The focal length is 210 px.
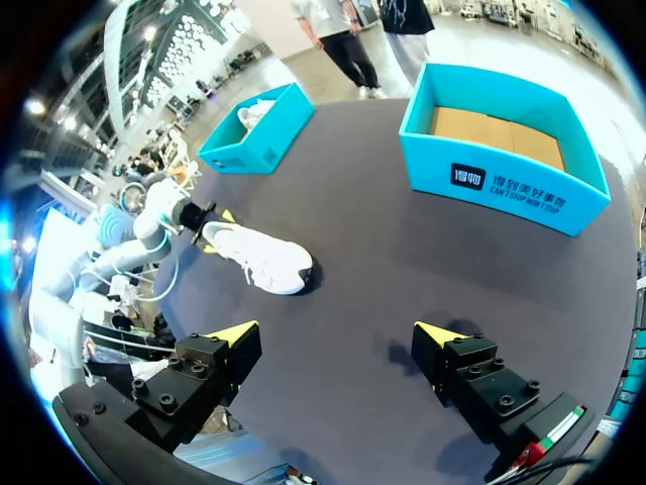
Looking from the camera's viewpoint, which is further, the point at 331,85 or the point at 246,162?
the point at 331,85

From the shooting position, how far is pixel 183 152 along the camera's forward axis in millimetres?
1914

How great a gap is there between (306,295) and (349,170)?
291 millimetres

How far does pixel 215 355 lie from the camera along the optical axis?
2.38 inches

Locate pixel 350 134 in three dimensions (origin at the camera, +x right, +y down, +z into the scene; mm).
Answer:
(36, -303, 510)

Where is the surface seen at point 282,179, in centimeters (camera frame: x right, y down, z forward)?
(-15.3, -19.1, 55.3)

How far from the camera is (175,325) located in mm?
569

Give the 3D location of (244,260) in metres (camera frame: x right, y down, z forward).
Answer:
(-0.183, 0.023, 0.392)

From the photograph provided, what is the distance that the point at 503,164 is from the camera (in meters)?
0.206

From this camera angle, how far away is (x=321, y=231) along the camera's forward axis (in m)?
0.436

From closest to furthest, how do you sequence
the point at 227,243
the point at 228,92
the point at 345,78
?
the point at 227,243 < the point at 345,78 < the point at 228,92

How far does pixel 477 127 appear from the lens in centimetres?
35.7

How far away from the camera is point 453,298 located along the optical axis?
291 millimetres

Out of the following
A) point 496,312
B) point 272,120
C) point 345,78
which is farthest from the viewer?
point 345,78

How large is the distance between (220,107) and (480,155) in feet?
20.864

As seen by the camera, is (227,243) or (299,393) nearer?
(299,393)

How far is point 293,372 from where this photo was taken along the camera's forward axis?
35.3 cm

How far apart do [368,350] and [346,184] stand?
1.108 feet

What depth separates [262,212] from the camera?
0.536 meters

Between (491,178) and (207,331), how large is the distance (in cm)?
72.7

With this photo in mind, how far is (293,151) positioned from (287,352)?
21.30 inches

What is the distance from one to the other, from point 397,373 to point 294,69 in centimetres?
491.1

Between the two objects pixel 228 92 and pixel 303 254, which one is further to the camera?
pixel 228 92
